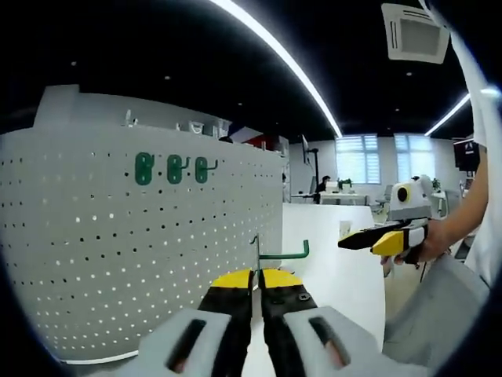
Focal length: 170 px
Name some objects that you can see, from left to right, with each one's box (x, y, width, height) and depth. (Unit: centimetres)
white desk: [242, 203, 143, 174]; 37.0 cm
white desk: [320, 192, 46, 13]; 326.5 cm
green potted plant: [337, 178, 15, 13]; 359.0 cm
office chair: [376, 185, 17, 29]; 417.5 cm

